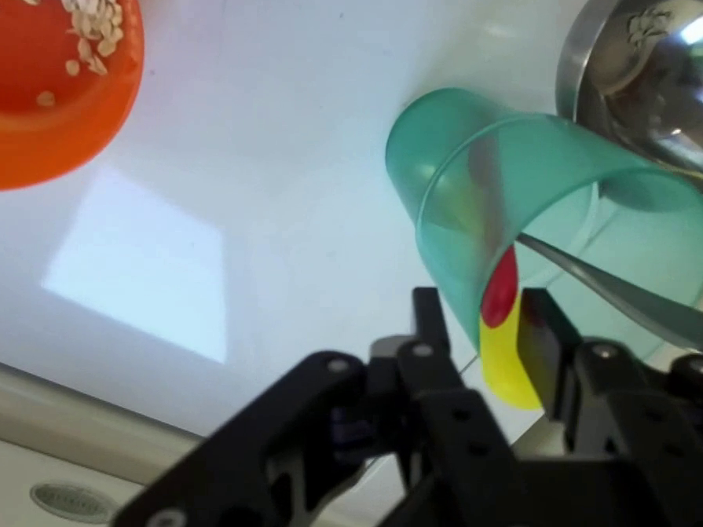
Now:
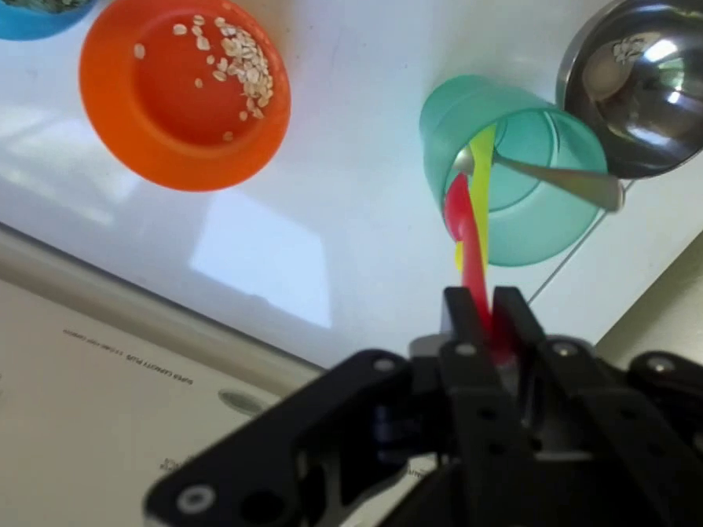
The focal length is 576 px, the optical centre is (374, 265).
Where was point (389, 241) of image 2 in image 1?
[303, 271]
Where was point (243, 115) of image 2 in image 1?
[71, 67]
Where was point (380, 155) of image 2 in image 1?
[296, 148]
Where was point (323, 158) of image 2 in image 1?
[208, 146]
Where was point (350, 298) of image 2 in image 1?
[245, 346]
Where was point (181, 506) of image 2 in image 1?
on the gripper
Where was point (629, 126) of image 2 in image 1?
[649, 136]
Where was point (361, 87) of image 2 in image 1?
[271, 41]
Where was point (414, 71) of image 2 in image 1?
[353, 24]
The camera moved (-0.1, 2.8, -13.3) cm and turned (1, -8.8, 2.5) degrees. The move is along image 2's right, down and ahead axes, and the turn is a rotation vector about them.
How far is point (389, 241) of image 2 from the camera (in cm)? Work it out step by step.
In image 1: (303, 271)
Lens distortion: small
With the camera's turn undone = (303, 271) rotated by (-1, 8.8, -2.5) degrees = (392, 282)
Disparity in y = 282 - 241 = 41 px
Pixels from centre = 282 - 265 = 17 px
Depth = (focal length × move down - pixels from centre × move ahead) / disparity = (576 × 2.8 - 17 × (-13.3)) / 41 = (1612.8 - (-226.1)) / 41 = 1838.9 / 41 = 44.9 cm
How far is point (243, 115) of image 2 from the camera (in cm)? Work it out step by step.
In image 1: (71, 67)
Lens distortion: small
With the camera's turn undone = (71, 67) rotated by (-1, 8.8, -2.5) degrees = (170, 101)
Disparity in x = 170 - 243 = -73 px
Pixels from centre = 170 - 374 = -204 px
Depth = (focal length × move right - pixels from centre × move ahead) / disparity = (576 × (-0.1) - (-204) × (-13.3)) / (-73) = (-57.6 - 2713.2) / (-73) = -2770.8 / (-73) = 38.0 cm
